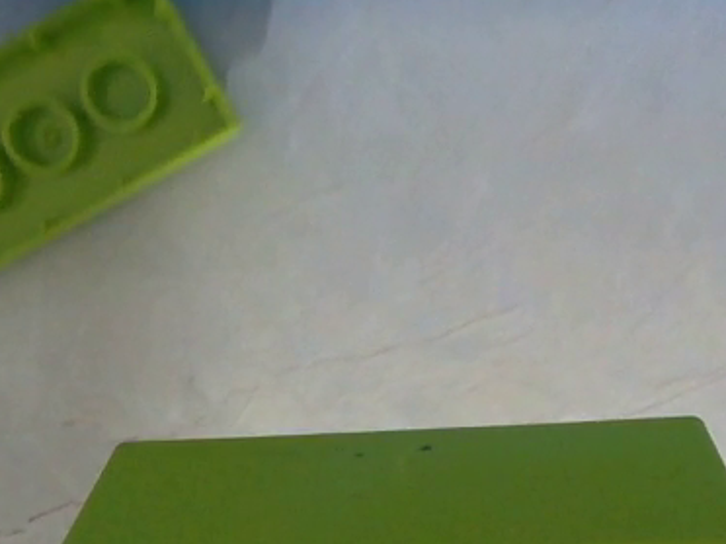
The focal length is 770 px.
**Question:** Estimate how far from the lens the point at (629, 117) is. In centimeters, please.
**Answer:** ~15 centimeters

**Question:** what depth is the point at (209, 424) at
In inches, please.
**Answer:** ~6 inches

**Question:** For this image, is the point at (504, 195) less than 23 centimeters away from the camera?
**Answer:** Yes

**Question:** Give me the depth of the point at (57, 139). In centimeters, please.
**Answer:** ~14 centimeters

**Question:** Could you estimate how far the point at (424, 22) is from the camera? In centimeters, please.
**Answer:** ~15 centimeters

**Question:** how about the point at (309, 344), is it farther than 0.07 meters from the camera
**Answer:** Yes

